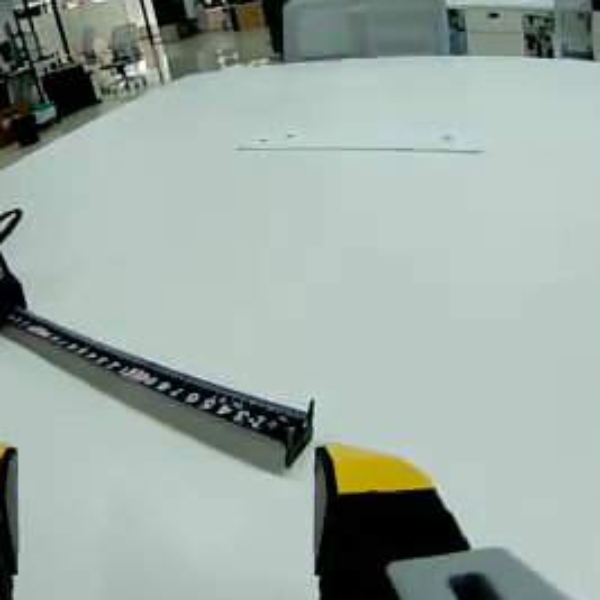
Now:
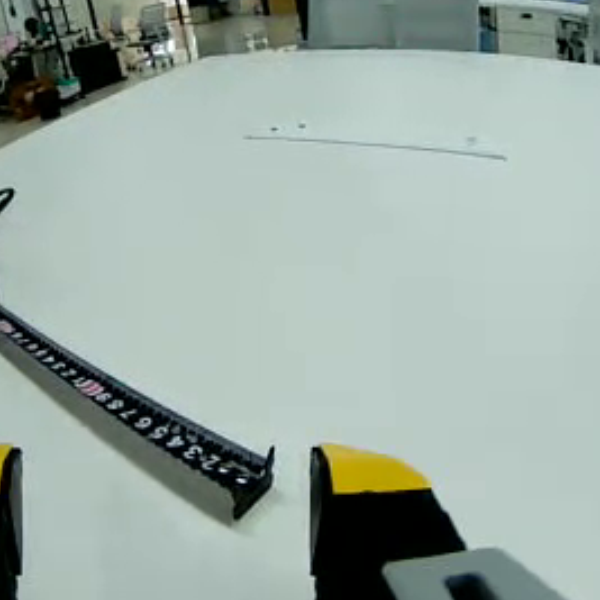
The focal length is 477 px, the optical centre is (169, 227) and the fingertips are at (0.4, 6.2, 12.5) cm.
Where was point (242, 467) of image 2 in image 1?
[287, 422]
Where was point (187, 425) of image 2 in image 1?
[232, 395]
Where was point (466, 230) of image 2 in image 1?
[450, 217]
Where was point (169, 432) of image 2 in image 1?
[217, 403]
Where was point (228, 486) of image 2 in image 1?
[278, 438]
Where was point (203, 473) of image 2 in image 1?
[254, 430]
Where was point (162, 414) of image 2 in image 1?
[208, 389]
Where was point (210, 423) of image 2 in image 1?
[250, 392]
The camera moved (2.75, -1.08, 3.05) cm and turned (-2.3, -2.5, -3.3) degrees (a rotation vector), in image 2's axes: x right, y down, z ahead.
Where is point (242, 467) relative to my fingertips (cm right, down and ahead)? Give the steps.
Same point in image 1: (287, 422)
Lens distortion: too large to triangulate
Depth by eye ≈ 16.5 cm
Right of the camera ≈ 2.8 cm
Down from the camera ≈ 9.2 cm
Offset = (right, down, depth) − fingertips = (2.8, 9.2, 16.5) − (0.4, 6.2, 12.5) = (2.4, 3.0, 4.0) cm
Between the fingers? no
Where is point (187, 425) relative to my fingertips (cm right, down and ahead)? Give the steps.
Same point in image 1: (232, 395)
Lens distortion: large, but it mostly cancels out here
With the camera's turn undone = (232, 395) rotated by (2.3, 2.5, 3.3) degrees = (243, 379)
Disparity in x = 243 − 187 = 56 px
Pixels from centre = 243 − 169 = 74 px
Depth = (focal length × move right − pixels from centre × move ahead) ÷ disparity = (477 × 2.75 − 74 × 3.05) ÷ 56 = (1311.75 − 225.7) ÷ 56 = 1086.05 ÷ 56 = 19.4 cm
Right of the camera ≈ 0.8 cm
Down from the camera ≈ 8.5 cm
Offset = (right, down, depth) − fingertips = (0.8, 8.5, 19.4) − (0.4, 6.2, 12.5) = (0.4, 2.3, 6.9) cm
Between the fingers? no
